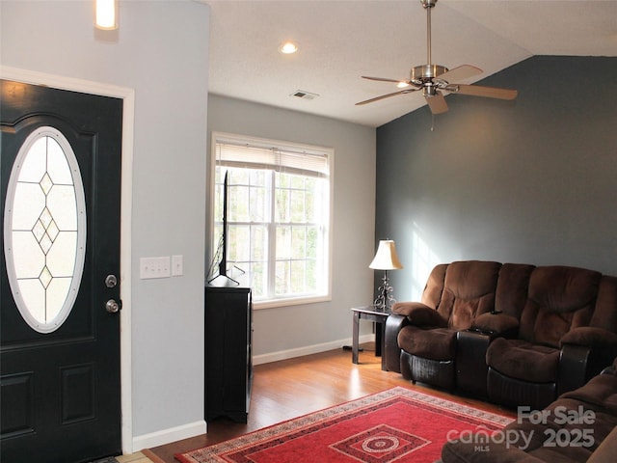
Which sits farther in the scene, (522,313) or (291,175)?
(291,175)

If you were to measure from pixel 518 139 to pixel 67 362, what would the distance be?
4.15 meters

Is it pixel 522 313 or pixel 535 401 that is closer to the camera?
pixel 535 401

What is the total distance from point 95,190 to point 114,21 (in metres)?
1.38

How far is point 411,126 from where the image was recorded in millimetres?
5812

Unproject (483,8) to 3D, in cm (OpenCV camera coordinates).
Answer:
(120, -153, 353)

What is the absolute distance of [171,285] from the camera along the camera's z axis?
3219mm

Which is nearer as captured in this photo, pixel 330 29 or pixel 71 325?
pixel 71 325

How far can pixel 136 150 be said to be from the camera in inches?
120

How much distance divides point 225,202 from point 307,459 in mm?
1951

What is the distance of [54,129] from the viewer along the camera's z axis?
9.15ft

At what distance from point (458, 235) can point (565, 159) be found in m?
1.26

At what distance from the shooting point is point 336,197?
5852 mm

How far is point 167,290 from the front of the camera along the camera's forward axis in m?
3.20

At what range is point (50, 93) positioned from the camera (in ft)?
9.08

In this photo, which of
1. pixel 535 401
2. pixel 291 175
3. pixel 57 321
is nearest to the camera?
pixel 57 321

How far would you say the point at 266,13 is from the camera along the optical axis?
137 inches

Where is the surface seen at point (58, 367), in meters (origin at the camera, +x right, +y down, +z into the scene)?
(-1.36, 0.73, 2.80)

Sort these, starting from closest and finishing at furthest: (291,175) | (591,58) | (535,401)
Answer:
(535,401) → (591,58) → (291,175)

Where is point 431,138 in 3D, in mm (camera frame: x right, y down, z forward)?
(1328, -1005, 5582)

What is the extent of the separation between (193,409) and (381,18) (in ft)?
9.69

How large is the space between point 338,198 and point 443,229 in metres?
1.22

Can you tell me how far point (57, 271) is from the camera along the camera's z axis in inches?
111
